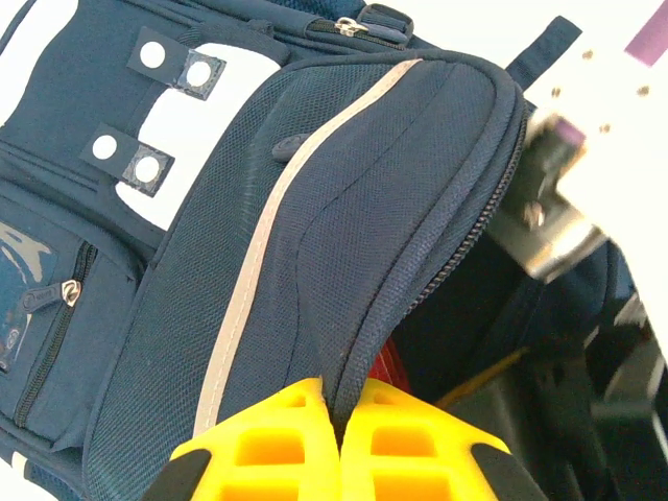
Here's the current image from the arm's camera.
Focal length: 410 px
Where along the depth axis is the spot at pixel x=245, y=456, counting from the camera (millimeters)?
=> 64 millimeters
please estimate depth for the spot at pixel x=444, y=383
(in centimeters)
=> 20.8 centimeters
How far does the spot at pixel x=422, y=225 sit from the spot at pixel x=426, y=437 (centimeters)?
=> 3.9 centimeters
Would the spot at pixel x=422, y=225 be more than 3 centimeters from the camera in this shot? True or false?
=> true
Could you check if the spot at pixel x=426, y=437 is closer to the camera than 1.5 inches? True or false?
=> false
